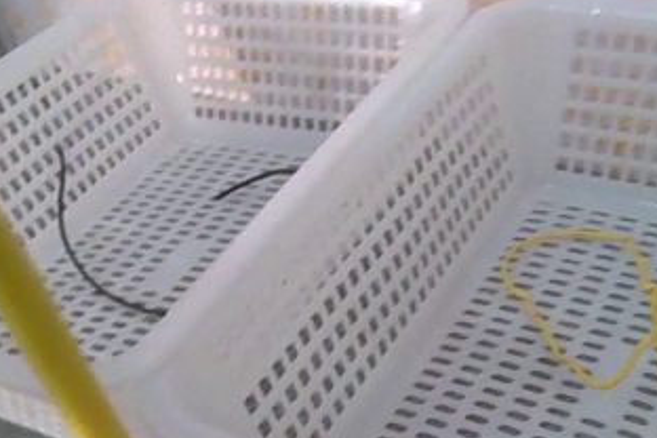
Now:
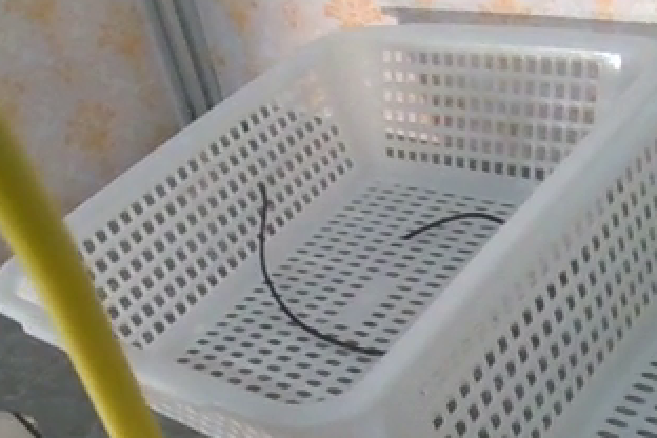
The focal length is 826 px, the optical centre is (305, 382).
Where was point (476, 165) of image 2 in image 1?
[287, 122]
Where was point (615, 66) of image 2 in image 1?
[415, 13]
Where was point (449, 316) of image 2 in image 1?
[242, 265]
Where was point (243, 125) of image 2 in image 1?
[32, 81]
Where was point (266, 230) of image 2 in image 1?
[66, 196]
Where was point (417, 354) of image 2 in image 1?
[208, 307]
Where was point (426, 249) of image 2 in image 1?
[237, 209]
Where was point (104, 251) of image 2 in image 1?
out of view
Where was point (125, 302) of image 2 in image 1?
out of view
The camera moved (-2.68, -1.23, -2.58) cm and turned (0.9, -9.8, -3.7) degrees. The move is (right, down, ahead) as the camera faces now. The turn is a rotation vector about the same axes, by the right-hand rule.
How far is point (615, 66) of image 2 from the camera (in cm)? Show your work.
Same point in image 1: (415, 13)
Lens distortion: small
Corrected for the turn = (415, 13) rotated by (-0.9, 9.8, 3.7) degrees = (587, 26)
Shift in y = 26 - 66 = -40 px
Pixels from centre = 26 - 382 = -356 px
Depth = (focal length * move down - pixels from centre * move ahead) / shift = (826 * (-1.23) - (-356) * (-2.58)) / (-40) = (-1015.98 - 918.48) / (-40) = -1934.46 / (-40) = 48.4 cm
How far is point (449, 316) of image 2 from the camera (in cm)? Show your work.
Same point in image 1: (242, 265)
Lens distortion: small
Corrected for the turn = (242, 265) rotated by (-0.9, 9.8, 3.7) degrees = (391, 279)
Shift in x = 391 - 449 = -58 px
Pixels from centre = 391 - 305 = 86 px
Depth = (focal length * move right - pixels from centre * move ahead) / shift = (826 * (-2.68) - 86 * (-2.58)) / (-58) = (-2213.68 - (-221.88)) / (-58) = -1991.8 / (-58) = 34.3 cm
